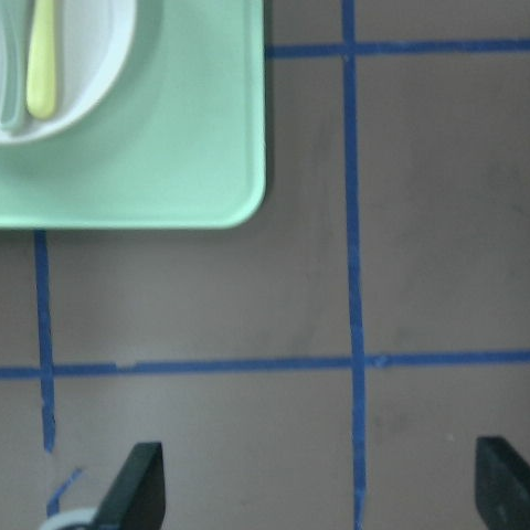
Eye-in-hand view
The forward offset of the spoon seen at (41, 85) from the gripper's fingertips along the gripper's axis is 0.23 metres.
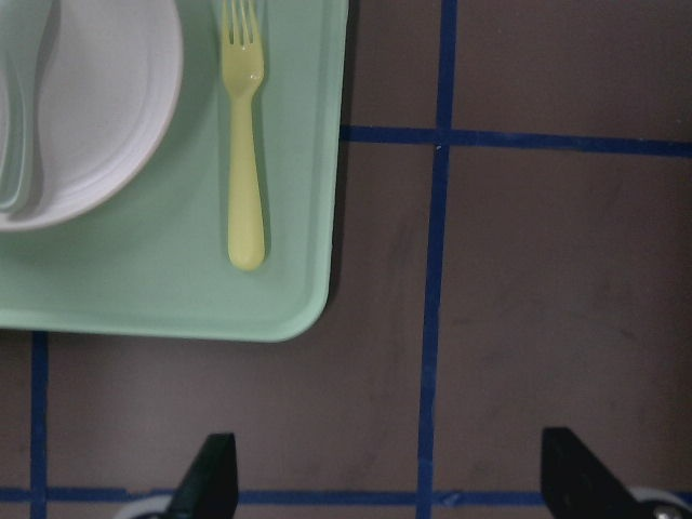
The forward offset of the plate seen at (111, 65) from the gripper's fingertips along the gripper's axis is 0.17 metres.
